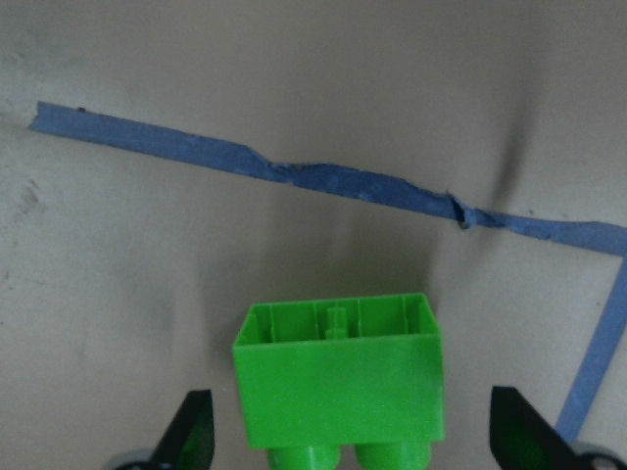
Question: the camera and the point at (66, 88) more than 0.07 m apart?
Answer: yep

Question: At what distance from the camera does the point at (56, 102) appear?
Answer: 0.152 m

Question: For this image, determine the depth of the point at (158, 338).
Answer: 0.172 m

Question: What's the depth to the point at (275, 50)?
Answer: 0.144 m

